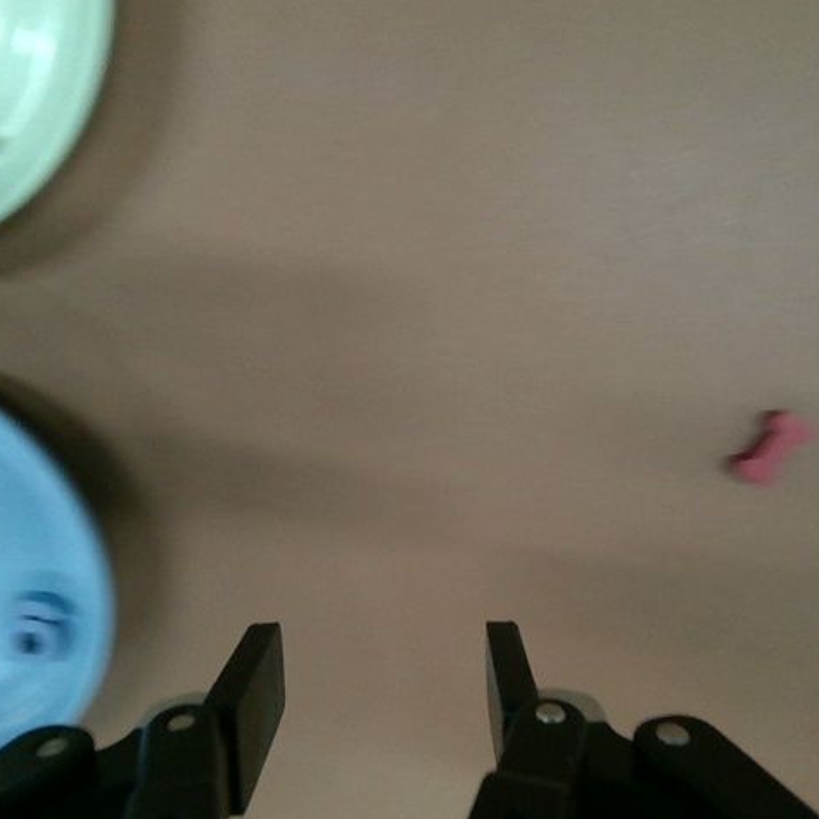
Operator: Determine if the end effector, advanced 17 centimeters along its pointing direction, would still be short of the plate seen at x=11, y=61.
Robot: no
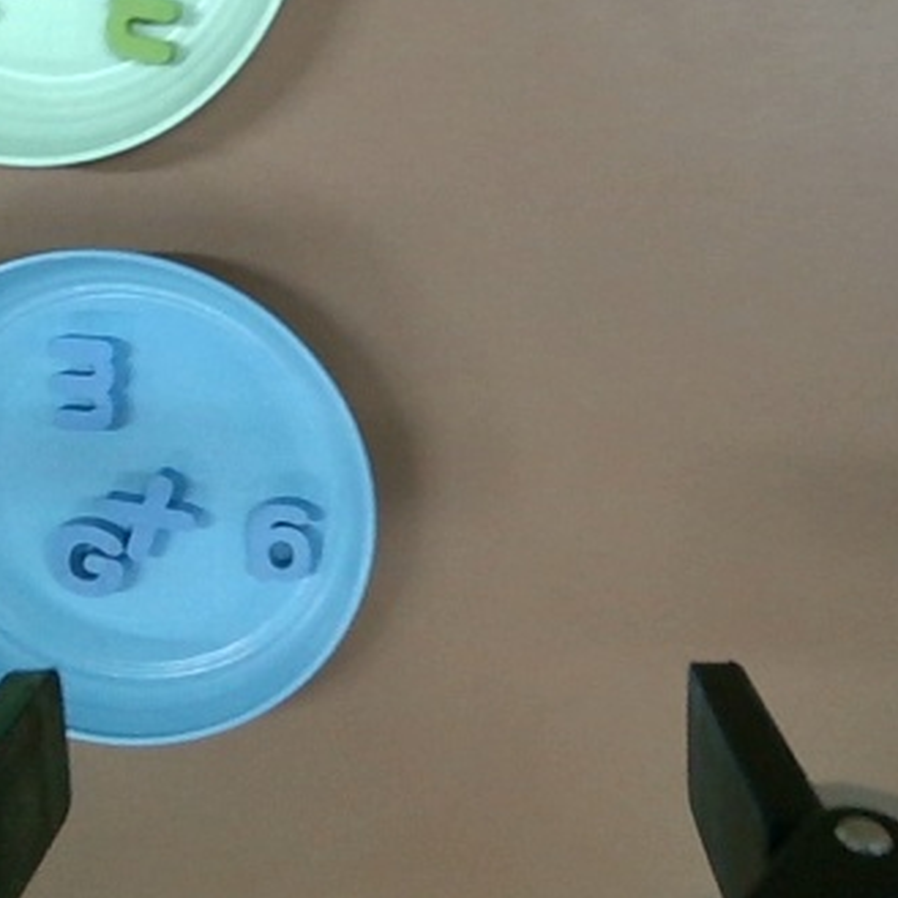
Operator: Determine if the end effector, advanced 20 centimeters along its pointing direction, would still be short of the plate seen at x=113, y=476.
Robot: yes
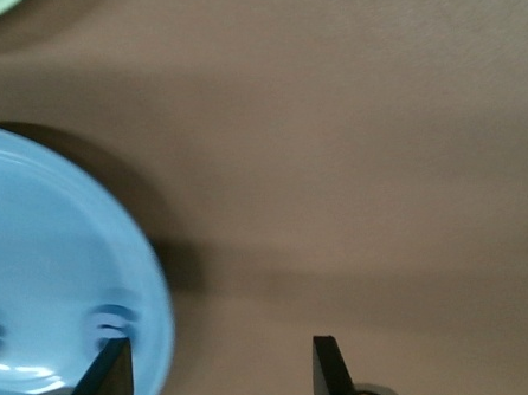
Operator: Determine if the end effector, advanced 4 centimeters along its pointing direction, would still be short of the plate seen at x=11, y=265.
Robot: yes
